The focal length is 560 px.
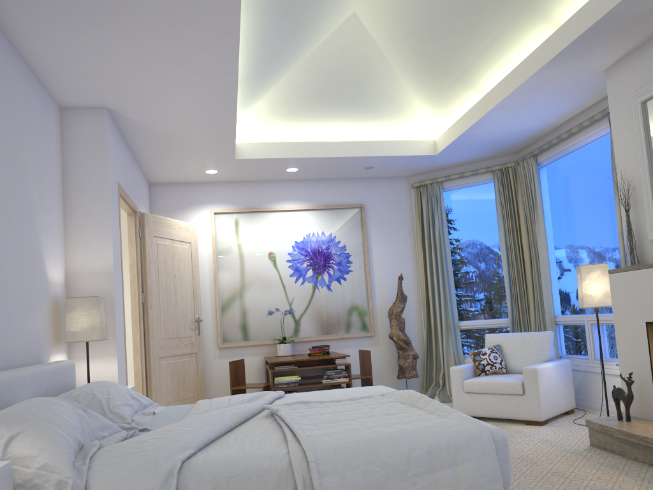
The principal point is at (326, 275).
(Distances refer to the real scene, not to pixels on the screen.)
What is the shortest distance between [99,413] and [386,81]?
3853 mm

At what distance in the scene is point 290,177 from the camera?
608 centimetres

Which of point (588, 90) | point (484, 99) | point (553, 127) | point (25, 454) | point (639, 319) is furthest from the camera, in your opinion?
point (553, 127)

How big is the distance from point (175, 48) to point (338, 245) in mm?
3365

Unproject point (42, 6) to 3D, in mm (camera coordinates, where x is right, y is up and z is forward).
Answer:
(-1340, 1269, 2663)

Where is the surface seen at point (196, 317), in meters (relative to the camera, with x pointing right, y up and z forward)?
(-1.31, -0.42, 5.68)

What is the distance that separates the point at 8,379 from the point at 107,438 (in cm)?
46

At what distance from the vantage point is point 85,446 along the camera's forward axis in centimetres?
189

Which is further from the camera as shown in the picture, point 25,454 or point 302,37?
point 302,37

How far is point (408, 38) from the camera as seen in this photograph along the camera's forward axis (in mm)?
4556

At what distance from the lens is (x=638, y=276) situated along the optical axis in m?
3.54

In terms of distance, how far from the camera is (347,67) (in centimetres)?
497

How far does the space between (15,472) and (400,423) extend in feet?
4.09

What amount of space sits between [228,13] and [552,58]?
210 centimetres

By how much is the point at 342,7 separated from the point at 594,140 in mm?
2346

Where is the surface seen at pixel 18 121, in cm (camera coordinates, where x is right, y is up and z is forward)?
(-164, 82, 301)

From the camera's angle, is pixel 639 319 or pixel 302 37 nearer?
pixel 639 319

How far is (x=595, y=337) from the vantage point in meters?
4.77

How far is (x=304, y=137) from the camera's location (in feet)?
18.1

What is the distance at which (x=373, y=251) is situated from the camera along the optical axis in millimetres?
6301

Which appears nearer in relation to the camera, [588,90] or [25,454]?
[25,454]

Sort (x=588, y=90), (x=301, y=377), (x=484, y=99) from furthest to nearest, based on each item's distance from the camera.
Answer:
1. (x=301, y=377)
2. (x=484, y=99)
3. (x=588, y=90)

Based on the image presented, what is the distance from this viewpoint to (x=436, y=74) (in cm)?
483
